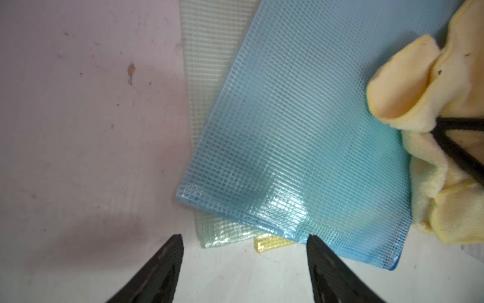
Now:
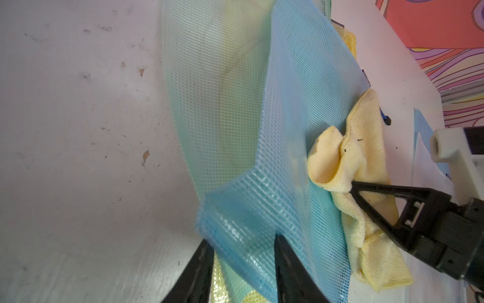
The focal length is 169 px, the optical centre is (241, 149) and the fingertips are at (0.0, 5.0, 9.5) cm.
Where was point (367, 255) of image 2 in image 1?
[441, 207]
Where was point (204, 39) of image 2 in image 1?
out of view
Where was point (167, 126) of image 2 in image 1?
[151, 25]
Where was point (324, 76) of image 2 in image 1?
out of view
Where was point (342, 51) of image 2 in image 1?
out of view
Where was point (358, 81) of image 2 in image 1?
out of view
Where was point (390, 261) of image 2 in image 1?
[476, 217]
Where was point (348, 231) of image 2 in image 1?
[418, 178]
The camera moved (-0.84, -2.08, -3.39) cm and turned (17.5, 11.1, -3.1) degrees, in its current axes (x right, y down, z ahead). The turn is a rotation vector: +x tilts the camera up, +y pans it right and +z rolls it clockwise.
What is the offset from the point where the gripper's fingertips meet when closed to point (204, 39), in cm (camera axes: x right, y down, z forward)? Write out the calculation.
In image 1: out of view, so can't triangulate
Depth ≈ 15.2 cm
Right of the camera ≈ -3.3 cm
Down from the camera ≈ -9.2 cm
From the fingertips = (right, down, depth) - fingertips = (-3.3, -9.2, 15.2) - (0.0, 5.0, 9.5) = (-3.3, -14.2, 5.7) cm
Between the fingers? no
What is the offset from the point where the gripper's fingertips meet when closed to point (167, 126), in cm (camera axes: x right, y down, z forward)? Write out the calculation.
In image 1: (151, 25)
Lens distortion: small
Without the rotation = (151, 25) rotated by (-17.5, -11.1, 3.1) degrees = (129, 78)
Parallax in y = 78 - 126 = -48 px
Pixels from centre = 78 - 149 = -71 px
Depth = (focal length * move down - pixels from centre * move ahead) / parallax = (169 * (-2.08) - (-71) * (-3.39)) / (-48) = (-351.52 - 240.69) / (-48) = -592.21 / (-48) = 12.3 cm
Right of the camera = (x - centre x) * depth / focal length = (167 - 241) * 12.3 / 169 = -5.4 cm
Down from the camera = (y - centre y) * depth / focal length = (126 - 149) * 12.3 / 169 = -1.7 cm
From the fingertips = (right, down, depth) - fingertips = (-5.4, -1.7, 12.3) - (0.0, 5.0, 9.5) = (-5.4, -6.7, 2.8) cm
Between the fingers? no
